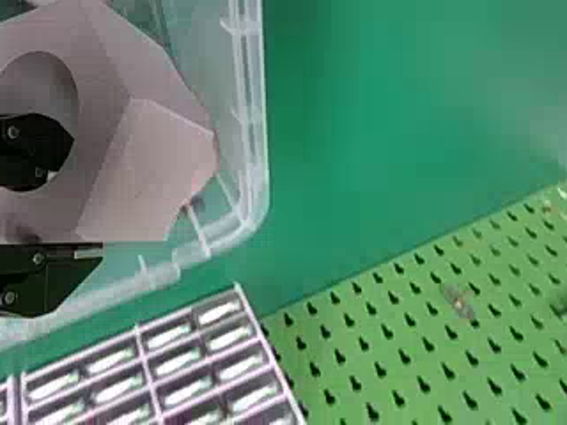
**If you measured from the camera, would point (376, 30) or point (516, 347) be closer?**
Point (376, 30)

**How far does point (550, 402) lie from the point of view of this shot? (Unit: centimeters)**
62.6 centimeters

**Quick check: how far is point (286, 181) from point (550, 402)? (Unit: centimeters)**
55.7 centimeters

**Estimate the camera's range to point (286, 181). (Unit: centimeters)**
48.4 centimeters

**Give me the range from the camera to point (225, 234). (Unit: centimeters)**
27.0 centimeters

